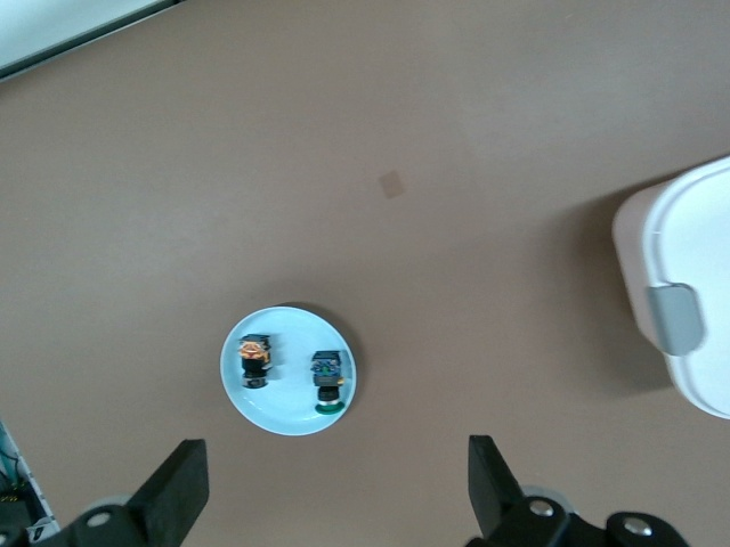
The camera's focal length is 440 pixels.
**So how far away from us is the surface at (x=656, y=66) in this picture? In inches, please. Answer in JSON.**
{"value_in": 18.8}

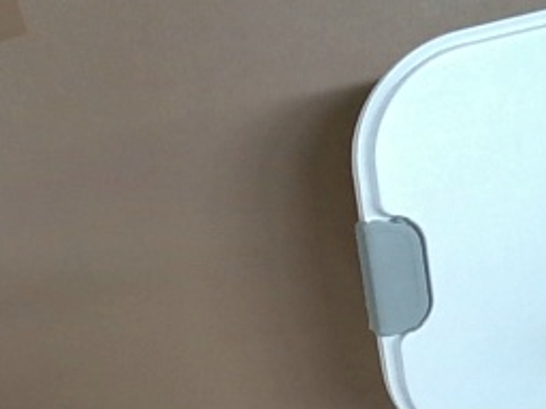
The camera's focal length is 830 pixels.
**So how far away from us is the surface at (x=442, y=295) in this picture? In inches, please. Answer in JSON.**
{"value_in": 18.4}

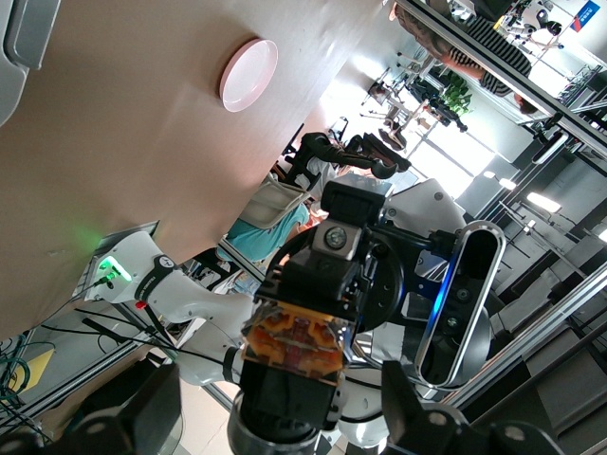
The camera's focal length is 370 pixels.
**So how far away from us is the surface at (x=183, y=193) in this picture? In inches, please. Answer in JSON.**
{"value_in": 40.9}

